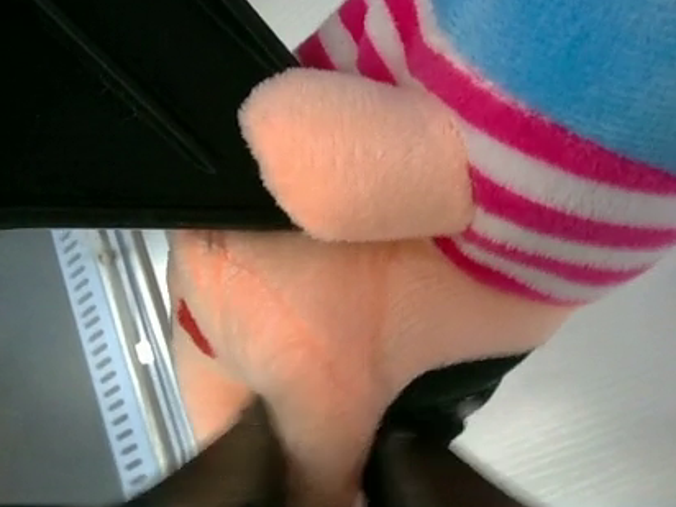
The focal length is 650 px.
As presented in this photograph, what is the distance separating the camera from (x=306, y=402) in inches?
3.97

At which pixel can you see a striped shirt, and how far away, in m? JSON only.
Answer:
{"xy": [535, 189], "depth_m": 0.097}

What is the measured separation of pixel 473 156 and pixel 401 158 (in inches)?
0.44

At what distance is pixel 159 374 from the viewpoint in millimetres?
435

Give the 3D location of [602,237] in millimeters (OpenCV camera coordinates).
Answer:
(43, -3, 103)

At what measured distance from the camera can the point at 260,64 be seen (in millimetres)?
118

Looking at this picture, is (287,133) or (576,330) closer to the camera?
(287,133)

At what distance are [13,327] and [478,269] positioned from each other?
1.689 ft

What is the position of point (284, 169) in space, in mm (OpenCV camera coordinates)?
(-8, -12, 98)

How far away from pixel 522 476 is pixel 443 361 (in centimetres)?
21.9

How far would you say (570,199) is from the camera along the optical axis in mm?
98

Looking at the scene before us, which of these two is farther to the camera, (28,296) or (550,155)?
(28,296)

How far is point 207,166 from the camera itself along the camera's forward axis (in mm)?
116

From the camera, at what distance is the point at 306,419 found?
100 millimetres

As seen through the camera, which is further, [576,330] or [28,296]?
[28,296]

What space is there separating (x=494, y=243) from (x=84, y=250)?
44.2cm

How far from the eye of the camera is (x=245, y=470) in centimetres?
8.7

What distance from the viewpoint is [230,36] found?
0.380ft
